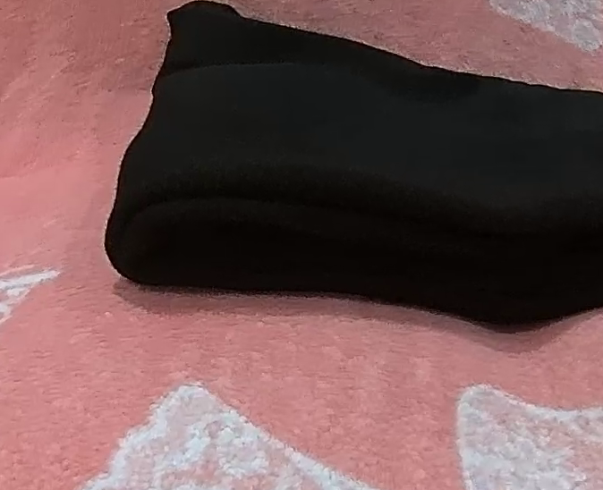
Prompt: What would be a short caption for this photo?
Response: Folded black fabric on a pink blanket

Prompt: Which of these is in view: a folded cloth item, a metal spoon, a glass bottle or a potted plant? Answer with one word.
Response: cloth

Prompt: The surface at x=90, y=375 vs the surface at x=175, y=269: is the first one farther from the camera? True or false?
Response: false

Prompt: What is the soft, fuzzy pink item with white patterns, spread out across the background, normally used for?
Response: It is normally used to keep someone warm or to cover a bed.

